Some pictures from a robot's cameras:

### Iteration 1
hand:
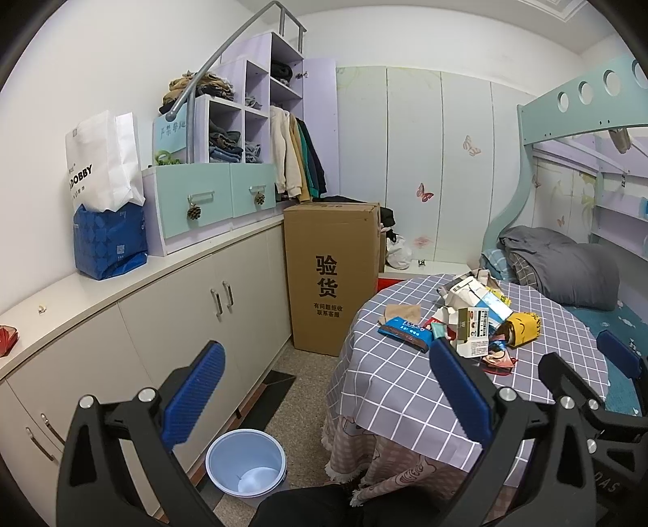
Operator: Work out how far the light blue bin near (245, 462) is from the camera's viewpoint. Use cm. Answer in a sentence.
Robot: The distance from the camera to the light blue bin near (245, 462) is 65.8 cm.
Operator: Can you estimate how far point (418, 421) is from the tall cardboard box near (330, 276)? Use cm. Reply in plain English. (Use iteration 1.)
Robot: Straight-line distance, the tall cardboard box near (330, 276) to point (418, 421): 99.2 cm.

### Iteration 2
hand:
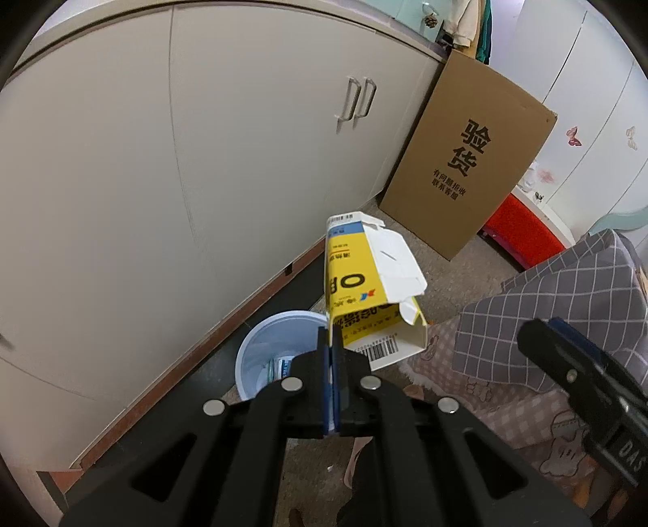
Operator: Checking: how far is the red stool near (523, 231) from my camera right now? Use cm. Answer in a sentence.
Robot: The picture puts the red stool near (523, 231) at a depth of 102.4 cm.
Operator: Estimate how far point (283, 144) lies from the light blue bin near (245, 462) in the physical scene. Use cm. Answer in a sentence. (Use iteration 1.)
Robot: distance from the light blue bin near (245, 462) to point (283, 144) is roughly 145.9 cm
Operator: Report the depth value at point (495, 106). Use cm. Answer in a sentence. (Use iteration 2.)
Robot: As far as I can tell, point (495, 106) is 55.2 cm from the camera.
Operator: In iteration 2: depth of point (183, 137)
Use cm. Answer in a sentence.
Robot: Measured from the camera, point (183, 137) is 22.1 cm away.
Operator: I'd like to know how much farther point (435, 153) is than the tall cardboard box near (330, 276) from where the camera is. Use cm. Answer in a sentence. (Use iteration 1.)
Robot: Depth-wise, point (435, 153) exceeds the tall cardboard box near (330, 276) by 24.7 cm.
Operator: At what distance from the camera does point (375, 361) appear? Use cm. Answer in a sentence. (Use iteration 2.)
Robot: The picture puts point (375, 361) at a depth of 11.7 cm.
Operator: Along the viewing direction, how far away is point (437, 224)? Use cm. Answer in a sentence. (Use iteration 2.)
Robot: Seen from the camera, point (437, 224) lies at a depth of 99.8 cm.
